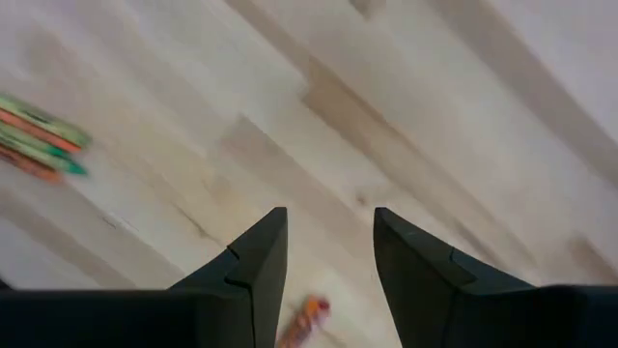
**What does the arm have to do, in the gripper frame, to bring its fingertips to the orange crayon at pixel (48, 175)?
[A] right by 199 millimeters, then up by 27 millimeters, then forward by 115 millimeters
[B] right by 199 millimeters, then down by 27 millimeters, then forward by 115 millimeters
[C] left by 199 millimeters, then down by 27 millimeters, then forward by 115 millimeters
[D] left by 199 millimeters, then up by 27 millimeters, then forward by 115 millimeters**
C

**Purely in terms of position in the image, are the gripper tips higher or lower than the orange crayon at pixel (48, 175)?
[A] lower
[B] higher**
A

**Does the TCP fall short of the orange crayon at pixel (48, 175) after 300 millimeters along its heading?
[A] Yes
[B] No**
B

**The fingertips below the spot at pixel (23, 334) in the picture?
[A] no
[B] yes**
A

